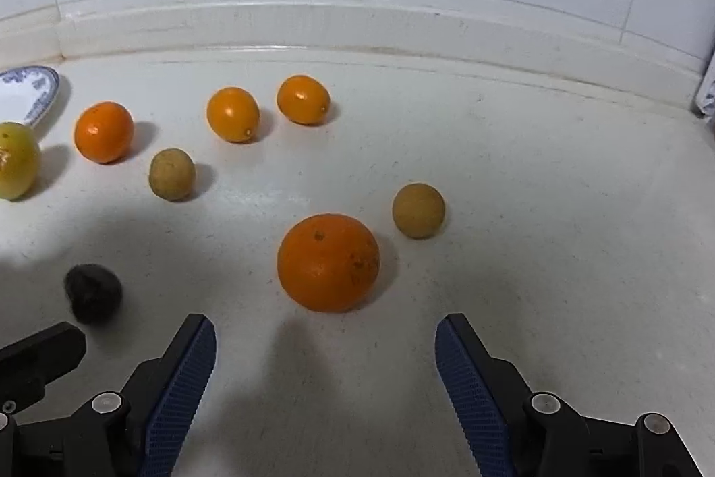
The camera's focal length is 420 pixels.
(1) If this photo were mirrored left to right, would the part of the plate seen at (x=40, y=85) end up on the right half?
Solution: yes
(2) Scanning sideways across the image, starting from which edge, left or right, would the plate seen at (x=40, y=85) turn up later?
Solution: right
